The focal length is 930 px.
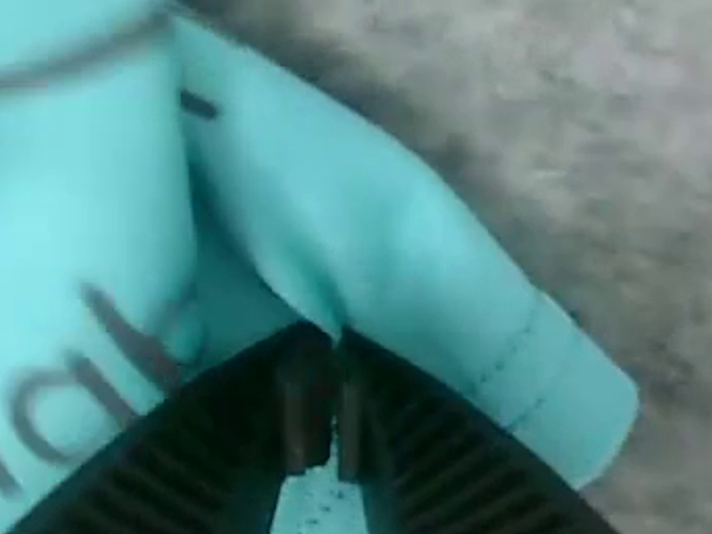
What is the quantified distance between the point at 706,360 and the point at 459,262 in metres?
0.04

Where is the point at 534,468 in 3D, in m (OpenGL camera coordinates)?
(0.019, -0.021, -0.099)

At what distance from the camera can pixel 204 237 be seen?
0.11m

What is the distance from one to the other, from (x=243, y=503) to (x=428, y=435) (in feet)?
0.07

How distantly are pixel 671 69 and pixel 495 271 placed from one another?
3.0 cm

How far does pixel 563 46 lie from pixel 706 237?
0.03 m

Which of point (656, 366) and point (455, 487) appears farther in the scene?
point (656, 366)

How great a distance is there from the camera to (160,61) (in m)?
0.10

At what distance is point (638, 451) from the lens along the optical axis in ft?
0.41

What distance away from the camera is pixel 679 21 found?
0.10 metres

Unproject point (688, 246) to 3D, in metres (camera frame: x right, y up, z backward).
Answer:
(0.040, 0.002, -0.111)

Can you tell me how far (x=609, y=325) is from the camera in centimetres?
11.6

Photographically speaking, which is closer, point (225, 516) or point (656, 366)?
point (225, 516)

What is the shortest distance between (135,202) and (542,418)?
54 millimetres

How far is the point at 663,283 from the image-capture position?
0.373 feet

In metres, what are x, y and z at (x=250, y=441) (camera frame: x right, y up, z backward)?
(-0.012, -0.019, -0.107)

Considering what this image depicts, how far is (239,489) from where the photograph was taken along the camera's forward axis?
10.1 cm

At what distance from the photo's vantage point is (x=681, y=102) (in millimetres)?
103

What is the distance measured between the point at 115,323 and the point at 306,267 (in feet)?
0.07

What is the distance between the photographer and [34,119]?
0.315 feet
